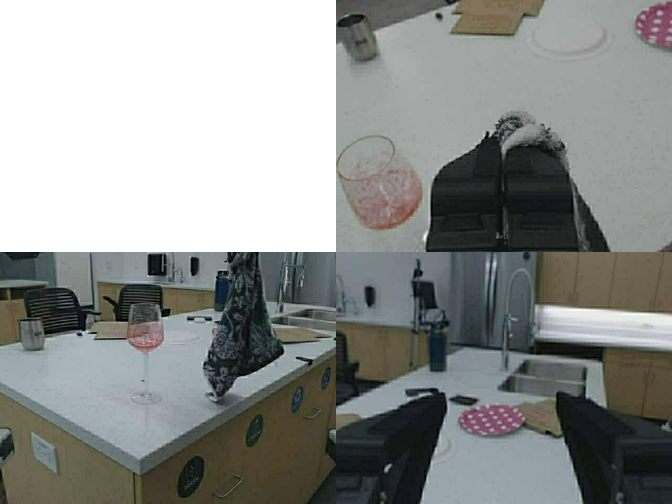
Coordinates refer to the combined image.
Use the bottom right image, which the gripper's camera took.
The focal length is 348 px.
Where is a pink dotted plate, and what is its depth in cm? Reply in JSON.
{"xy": [490, 420], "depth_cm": 110.2}
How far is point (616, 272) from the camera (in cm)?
342.8
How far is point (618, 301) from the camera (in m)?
3.497
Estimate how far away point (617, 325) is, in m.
3.625
